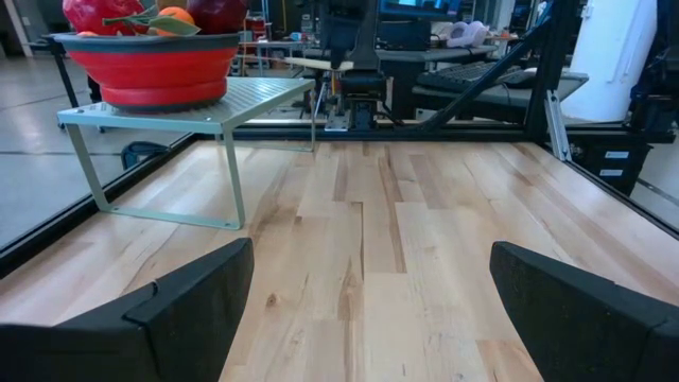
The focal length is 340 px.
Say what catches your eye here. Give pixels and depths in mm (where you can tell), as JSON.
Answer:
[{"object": "handle", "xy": [316, 64]}, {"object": "red bowl", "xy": [154, 69], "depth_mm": 387}]

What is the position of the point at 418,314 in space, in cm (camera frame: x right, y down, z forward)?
(7.7, 12.2, 34.7)

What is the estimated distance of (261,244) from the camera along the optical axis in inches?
17.46

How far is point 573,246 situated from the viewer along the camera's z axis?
0.442m

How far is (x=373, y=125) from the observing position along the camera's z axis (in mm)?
795

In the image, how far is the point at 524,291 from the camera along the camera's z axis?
9.1 centimetres

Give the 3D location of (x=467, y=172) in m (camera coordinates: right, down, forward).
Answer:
(0.221, -0.039, 0.609)

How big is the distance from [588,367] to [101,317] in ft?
0.314

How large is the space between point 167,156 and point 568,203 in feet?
2.331

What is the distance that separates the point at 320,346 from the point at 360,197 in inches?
10.49

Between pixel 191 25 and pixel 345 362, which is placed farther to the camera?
pixel 191 25

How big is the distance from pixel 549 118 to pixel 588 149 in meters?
0.226

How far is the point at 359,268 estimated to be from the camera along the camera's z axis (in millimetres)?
405

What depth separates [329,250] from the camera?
0.434 m

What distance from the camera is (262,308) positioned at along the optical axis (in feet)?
1.161

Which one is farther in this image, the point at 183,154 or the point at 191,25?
the point at 183,154

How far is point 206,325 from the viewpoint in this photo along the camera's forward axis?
0.078 meters

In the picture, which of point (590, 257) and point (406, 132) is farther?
point (406, 132)
